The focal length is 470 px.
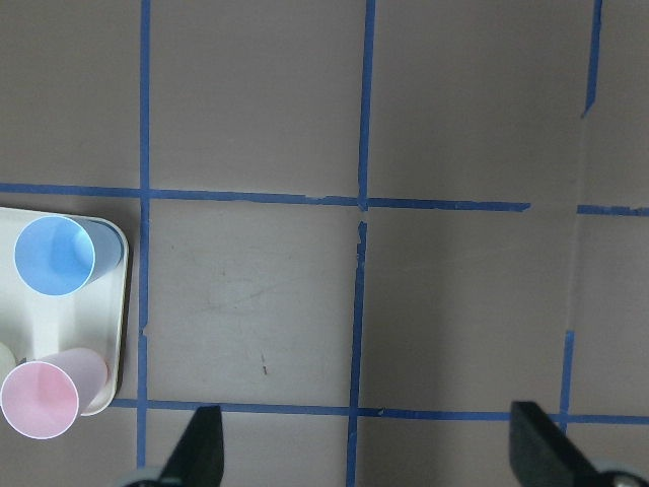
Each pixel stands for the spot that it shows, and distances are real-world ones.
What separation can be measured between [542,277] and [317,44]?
1.164ft

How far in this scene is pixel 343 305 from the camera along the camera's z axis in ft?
1.731

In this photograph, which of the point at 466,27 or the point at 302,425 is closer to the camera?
the point at 466,27

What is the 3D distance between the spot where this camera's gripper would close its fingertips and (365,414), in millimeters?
403

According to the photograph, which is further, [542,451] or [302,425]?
[302,425]

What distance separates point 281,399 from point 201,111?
1.092 ft

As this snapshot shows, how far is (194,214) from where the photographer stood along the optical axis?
51.8 cm

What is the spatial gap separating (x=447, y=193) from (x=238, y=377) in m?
0.313

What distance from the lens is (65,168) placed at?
0.513m

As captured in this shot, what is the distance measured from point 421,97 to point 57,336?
482mm

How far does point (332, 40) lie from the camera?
50.2 cm

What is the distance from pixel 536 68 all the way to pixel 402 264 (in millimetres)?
256

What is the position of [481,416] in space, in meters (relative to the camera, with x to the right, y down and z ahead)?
(0.177, 0.196, 0.539)

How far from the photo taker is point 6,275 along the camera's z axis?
52.1cm

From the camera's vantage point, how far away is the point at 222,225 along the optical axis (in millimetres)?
520

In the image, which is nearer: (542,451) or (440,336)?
(542,451)

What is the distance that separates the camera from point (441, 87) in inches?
19.95

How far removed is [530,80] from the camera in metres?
0.507

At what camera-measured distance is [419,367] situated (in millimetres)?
534

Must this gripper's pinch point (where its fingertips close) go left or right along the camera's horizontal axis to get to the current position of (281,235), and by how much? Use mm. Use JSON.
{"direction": "left", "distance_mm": 63}

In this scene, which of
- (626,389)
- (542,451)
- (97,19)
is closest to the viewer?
(542,451)

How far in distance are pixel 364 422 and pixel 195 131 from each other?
377 mm

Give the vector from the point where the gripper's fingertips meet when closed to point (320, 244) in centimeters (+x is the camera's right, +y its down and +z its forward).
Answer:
(-1.9, -5.9, 36.1)

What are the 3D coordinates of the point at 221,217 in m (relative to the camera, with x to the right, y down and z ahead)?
(-0.116, -0.031, 0.519)

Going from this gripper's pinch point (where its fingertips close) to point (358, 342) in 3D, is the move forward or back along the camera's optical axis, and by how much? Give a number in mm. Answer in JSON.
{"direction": "forward", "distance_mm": 371}

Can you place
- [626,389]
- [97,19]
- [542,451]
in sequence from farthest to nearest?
1. [626,389]
2. [97,19]
3. [542,451]

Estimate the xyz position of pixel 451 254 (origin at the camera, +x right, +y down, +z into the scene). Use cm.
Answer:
(13.8, 1.0, 52.3)
